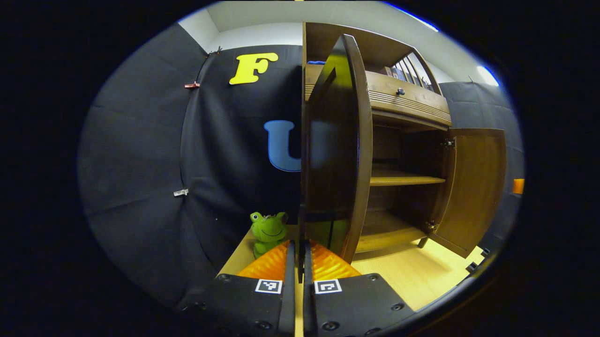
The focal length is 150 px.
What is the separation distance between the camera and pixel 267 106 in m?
0.37

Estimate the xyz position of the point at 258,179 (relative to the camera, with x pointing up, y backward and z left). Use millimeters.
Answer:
(-26, -414, 117)

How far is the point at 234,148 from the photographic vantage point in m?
0.40

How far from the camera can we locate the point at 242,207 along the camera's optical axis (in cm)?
43.1

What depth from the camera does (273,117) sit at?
0.38m

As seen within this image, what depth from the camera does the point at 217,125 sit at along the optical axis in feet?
1.25

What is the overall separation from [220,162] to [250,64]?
0.36 m

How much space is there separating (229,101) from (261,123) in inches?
5.27

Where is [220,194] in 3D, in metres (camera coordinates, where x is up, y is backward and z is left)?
(-0.082, -0.422, 0.249)

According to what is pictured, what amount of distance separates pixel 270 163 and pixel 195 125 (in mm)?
287

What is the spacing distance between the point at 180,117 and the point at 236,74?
23.2 centimetres

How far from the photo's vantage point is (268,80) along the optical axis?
35.5cm

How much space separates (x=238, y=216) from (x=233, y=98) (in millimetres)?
412

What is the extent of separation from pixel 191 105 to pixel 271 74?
0.28 meters

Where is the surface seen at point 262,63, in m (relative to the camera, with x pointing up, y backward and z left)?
(0.374, -0.338, 0.114)

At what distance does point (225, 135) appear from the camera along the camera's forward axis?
387 mm

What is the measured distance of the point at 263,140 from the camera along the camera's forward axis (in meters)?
0.39

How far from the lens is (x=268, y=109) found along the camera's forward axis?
377 mm
